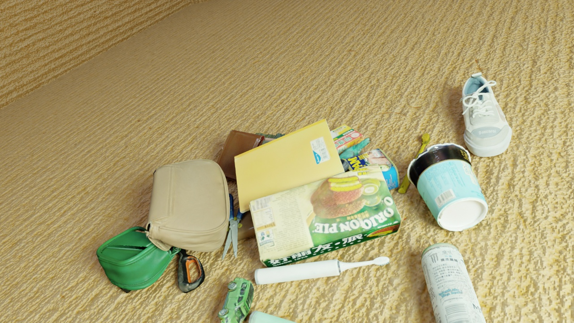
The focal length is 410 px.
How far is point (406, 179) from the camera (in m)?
0.831
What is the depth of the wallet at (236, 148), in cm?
98.2
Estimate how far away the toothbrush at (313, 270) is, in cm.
67.0
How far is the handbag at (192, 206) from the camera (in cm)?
78.0
